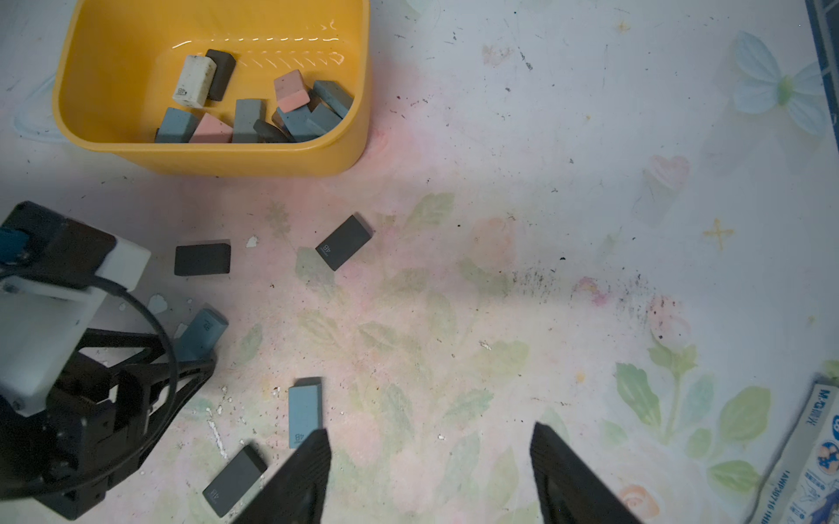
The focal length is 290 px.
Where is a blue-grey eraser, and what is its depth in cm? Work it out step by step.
Pixel: (304, 395)
Endpoints: (289, 416), (322, 415)
Apparent size = sqrt((322 - 289)**2 + (416 - 415)**2) = 33 px
Physical size ~ 2.7 cm
Distance from the camera = focal length * physical size / apparent size = 290 * 2.7 / 33 = 23.7 cm
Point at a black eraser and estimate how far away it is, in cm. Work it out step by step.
Pixel: (243, 470)
Endpoints: (222, 469), (246, 491)
Apparent size = sqrt((246 - 222)**2 + (491 - 469)**2) = 33 px
Physical size ~ 2.6 cm
Distance from the camera = focal length * physical size / apparent size = 290 * 2.6 / 33 = 22.8 cm
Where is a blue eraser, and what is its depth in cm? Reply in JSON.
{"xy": [179, 124], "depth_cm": 27.0}
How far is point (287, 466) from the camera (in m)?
0.08
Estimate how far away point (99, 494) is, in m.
0.17
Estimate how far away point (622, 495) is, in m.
0.23
